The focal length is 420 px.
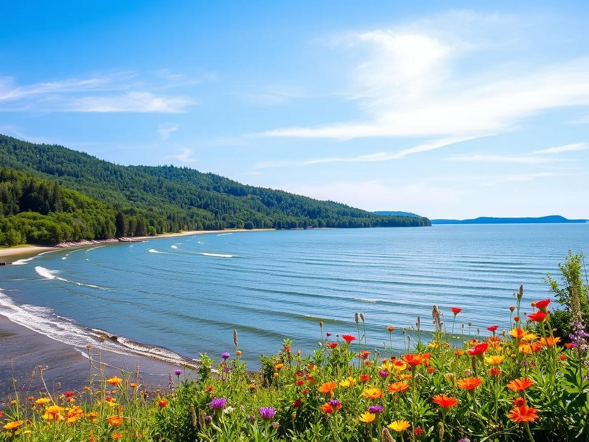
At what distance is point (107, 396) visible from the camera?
25.7ft

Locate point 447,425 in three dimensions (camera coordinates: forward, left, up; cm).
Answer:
(251, -93, -124)

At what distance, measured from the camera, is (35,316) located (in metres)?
24.1

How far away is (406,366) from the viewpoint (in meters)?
3.27

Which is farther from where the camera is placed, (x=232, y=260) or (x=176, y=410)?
(x=232, y=260)

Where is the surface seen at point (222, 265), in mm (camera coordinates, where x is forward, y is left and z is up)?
(54757, 9330, -5798)

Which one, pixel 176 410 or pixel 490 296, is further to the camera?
pixel 490 296

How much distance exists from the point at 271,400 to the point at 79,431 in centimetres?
181

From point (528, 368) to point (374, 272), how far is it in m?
42.6

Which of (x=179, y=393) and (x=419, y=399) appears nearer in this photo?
(x=419, y=399)

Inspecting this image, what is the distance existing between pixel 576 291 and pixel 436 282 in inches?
1370

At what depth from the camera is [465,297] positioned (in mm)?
28424

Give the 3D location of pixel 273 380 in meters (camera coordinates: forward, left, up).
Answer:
(5.83, 0.29, -2.22)

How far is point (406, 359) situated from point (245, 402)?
6.62 feet

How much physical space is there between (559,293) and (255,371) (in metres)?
9.58

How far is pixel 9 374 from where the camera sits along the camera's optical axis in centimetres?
1398

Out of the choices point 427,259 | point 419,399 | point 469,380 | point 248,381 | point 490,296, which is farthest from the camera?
point 427,259

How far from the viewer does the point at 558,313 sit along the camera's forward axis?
1073 centimetres

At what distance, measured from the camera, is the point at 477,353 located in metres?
2.48

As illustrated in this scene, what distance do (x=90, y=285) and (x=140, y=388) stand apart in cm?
2836

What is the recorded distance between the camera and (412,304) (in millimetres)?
26698

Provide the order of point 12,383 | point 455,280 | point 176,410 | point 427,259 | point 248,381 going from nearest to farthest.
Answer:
point 176,410 < point 248,381 < point 12,383 < point 455,280 < point 427,259

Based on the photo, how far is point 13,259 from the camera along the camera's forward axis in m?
63.3
